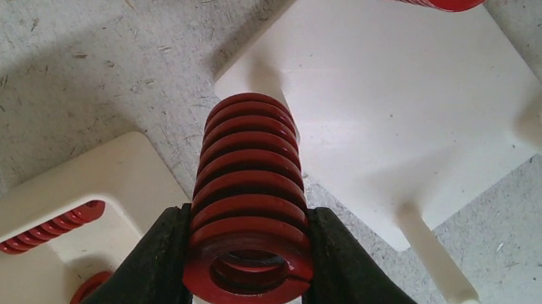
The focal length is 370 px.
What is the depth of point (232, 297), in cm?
8.1
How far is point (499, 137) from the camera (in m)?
0.198
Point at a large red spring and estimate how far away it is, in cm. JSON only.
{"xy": [248, 261], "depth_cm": 8.3}
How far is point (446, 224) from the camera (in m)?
0.238
